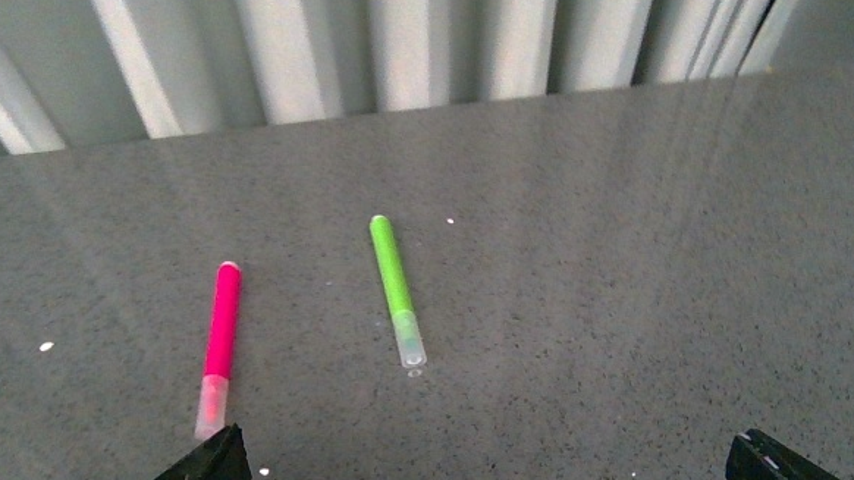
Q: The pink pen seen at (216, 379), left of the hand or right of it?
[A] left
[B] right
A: A
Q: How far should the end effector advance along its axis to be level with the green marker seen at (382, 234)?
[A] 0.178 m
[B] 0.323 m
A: B
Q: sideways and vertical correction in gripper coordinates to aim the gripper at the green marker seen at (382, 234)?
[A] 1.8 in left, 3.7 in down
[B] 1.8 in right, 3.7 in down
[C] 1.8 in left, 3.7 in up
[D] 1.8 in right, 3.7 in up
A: A
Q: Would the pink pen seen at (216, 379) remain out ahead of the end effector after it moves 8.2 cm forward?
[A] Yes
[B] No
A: A
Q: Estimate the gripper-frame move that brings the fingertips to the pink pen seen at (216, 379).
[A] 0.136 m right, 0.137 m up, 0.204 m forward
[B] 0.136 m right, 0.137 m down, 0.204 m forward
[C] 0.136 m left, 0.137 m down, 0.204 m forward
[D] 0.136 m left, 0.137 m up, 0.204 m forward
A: C
